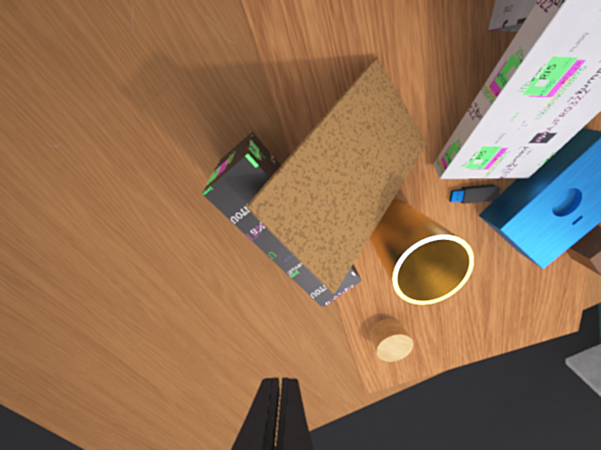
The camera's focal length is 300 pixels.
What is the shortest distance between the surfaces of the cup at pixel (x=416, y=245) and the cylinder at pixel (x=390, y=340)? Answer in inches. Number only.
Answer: 4.2
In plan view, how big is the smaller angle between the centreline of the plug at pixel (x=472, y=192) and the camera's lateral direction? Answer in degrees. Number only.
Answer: 3
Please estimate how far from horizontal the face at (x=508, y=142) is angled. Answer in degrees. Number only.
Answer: 32
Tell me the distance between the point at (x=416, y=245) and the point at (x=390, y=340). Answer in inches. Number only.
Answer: 7.2
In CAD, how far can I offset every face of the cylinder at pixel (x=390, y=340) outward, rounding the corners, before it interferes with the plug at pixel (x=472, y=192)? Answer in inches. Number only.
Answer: 6.4
